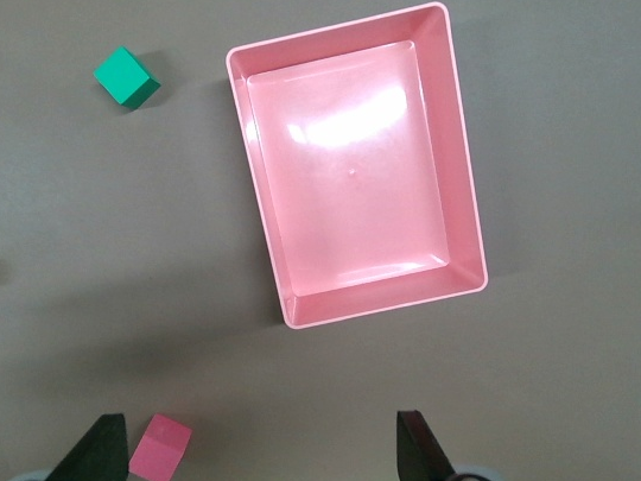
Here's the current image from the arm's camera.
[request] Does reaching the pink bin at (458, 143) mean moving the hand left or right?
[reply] Right.
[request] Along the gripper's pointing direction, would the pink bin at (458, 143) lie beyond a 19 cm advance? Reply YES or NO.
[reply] YES.
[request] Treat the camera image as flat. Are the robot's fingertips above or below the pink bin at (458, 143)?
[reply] Below.
